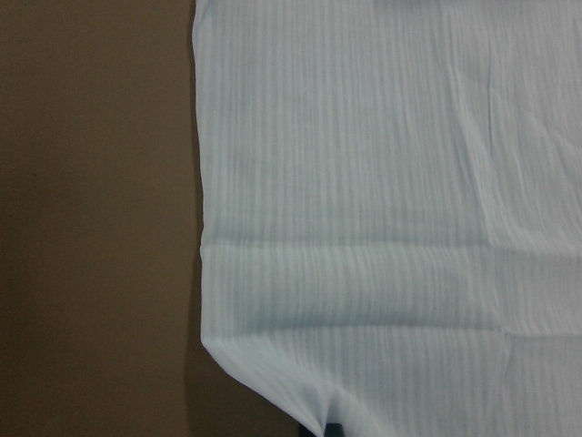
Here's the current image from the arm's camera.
[INFO] distance point column 446, row 54 to point column 159, row 369 (cm): 23.1
[INFO] point column 159, row 369 vs point column 292, row 206 closest: point column 159, row 369
[INFO] sensor-to-point column 446, row 54 distance (cm): 25.1
[INFO] Euclidean distance point column 518, row 215 to point column 292, row 206 (cm): 12.3
[INFO] distance camera to point column 518, row 215 (cm): 22.8
[INFO] depth to point column 376, row 372 (cm): 19.3
[INFO] point column 503, row 312 ↔ point column 333, row 255 distance (cm): 9.0
[INFO] point column 503, row 312 z distance from camera (cm): 21.1
